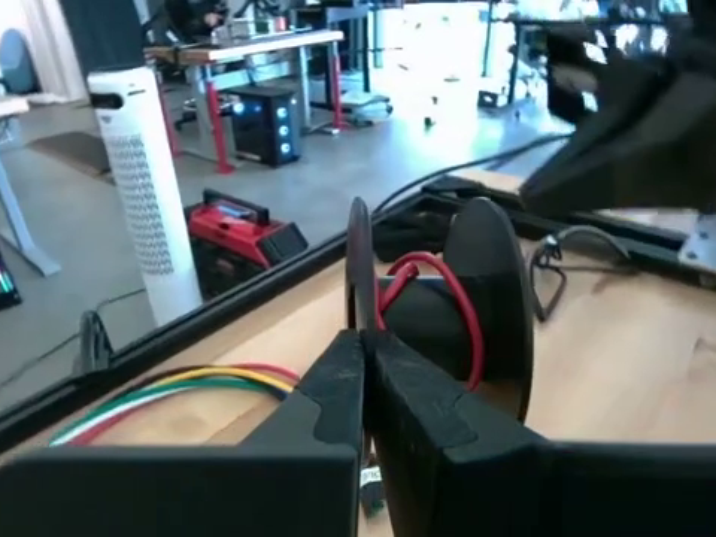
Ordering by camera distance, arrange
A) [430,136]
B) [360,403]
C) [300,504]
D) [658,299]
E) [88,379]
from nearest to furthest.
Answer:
[300,504]
[360,403]
[88,379]
[658,299]
[430,136]

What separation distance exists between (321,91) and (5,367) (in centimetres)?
386.4

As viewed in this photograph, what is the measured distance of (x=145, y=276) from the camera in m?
1.550

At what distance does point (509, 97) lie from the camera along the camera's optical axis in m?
4.824

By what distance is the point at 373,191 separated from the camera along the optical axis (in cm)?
317.1

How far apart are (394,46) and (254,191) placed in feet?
9.059

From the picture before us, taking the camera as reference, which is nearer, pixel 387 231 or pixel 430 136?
pixel 387 231

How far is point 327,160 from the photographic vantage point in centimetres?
377.3

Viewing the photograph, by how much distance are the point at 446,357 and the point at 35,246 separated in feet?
9.691

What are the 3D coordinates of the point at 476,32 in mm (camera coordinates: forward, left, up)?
(4760, -1141, 2290)

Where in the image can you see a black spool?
[497, 276]

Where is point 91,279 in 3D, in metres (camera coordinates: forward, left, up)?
(2.270, 1.300, -0.055)

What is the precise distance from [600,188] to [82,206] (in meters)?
3.520

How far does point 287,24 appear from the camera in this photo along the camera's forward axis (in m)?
3.935

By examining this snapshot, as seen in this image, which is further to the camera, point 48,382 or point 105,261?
point 105,261

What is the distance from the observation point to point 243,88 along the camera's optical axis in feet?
12.106

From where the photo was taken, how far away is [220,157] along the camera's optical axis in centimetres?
362.8

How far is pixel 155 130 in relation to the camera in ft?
4.371
